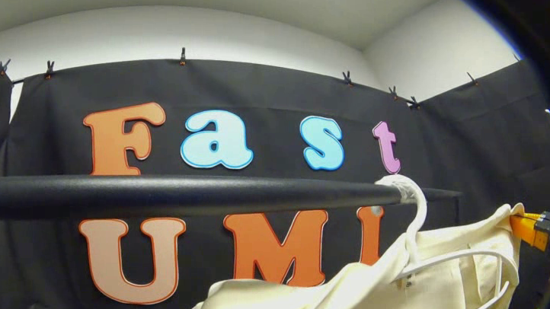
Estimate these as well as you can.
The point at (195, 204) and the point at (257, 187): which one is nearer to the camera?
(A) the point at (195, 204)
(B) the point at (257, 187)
(A)
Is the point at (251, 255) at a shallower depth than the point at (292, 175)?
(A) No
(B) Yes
(B)
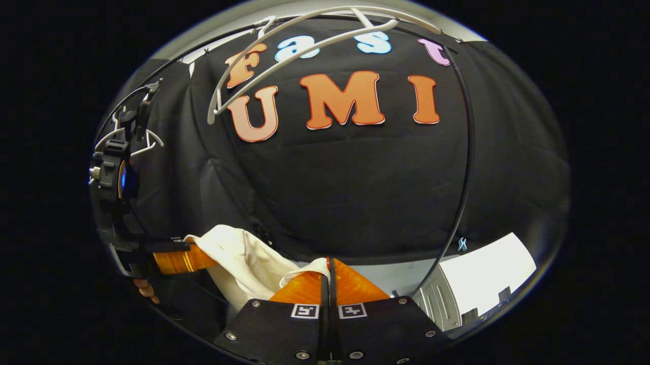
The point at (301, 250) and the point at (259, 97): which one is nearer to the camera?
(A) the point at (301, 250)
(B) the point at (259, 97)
(B)
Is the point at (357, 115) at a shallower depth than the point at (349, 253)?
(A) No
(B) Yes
(B)
